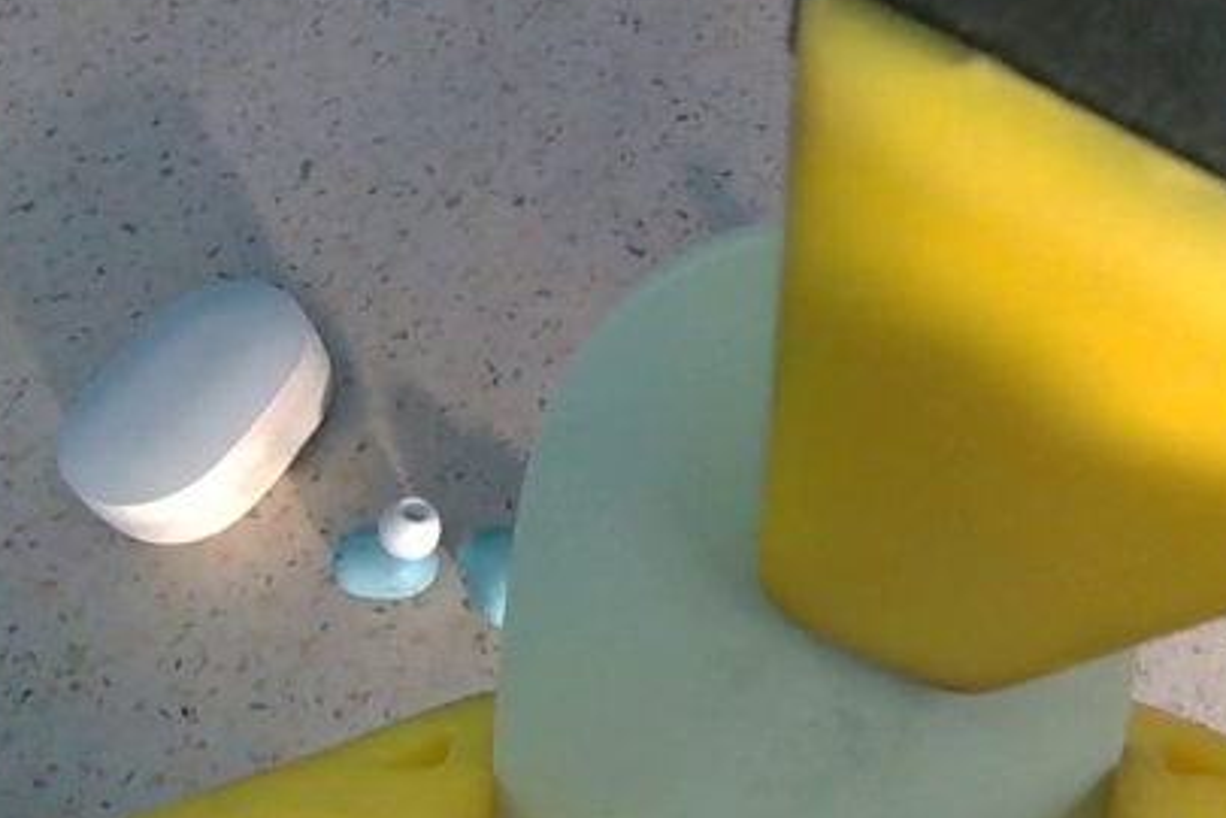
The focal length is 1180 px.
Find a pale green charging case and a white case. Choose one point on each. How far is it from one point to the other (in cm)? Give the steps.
Pale green charging case: at (785, 795), depth ~ 7.2 cm
White case: at (195, 407), depth ~ 24.4 cm
Gap across the image ~ 12.4 cm
Depth gap = 24.4 - 7.2 = 17.2 cm
Straight-line distance = sqrt(gap across the image**2 + depth gap**2) = sqrt(12.4**2 + 17.2**2) = 21.2 cm
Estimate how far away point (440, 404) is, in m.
0.274
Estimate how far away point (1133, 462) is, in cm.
4.8
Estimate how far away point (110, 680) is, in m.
0.238
